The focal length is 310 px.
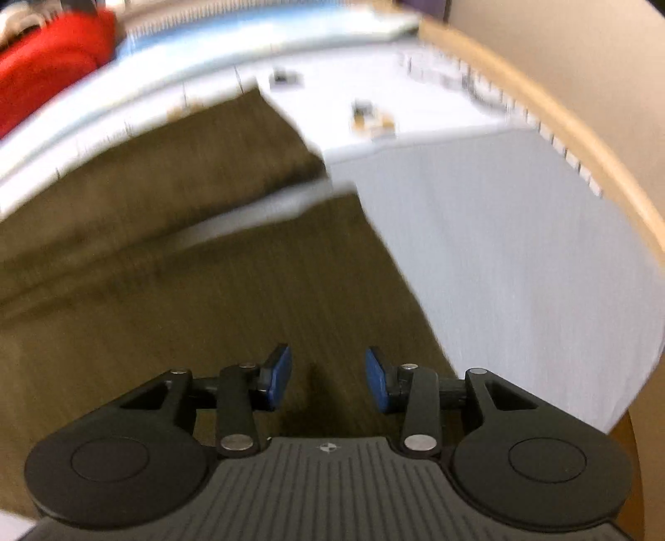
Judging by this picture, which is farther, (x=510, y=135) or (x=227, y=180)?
(x=510, y=135)

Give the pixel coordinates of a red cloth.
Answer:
[50,58]

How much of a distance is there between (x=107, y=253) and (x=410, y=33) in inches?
29.99

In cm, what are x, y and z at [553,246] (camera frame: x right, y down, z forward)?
(23.3, -3.5, 26.3)

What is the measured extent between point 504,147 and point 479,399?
395 mm

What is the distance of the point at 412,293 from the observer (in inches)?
9.12

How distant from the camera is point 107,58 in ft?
1.713

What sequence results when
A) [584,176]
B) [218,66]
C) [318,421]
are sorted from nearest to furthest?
[318,421] < [584,176] < [218,66]

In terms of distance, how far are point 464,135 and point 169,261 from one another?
0.375 meters

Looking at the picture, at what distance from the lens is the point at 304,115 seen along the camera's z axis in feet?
1.191

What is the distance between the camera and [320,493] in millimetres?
44

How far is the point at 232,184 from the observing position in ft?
0.958

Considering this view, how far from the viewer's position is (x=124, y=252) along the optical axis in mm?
249

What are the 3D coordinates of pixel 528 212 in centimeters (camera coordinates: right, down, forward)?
(21.6, -7.4, 28.6)

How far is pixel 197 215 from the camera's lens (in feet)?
0.890

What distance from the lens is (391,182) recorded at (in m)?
0.299

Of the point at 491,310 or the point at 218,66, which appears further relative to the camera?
the point at 218,66

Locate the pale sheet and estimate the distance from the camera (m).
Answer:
(520, 258), 0.255 m

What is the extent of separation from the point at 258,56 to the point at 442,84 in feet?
1.151
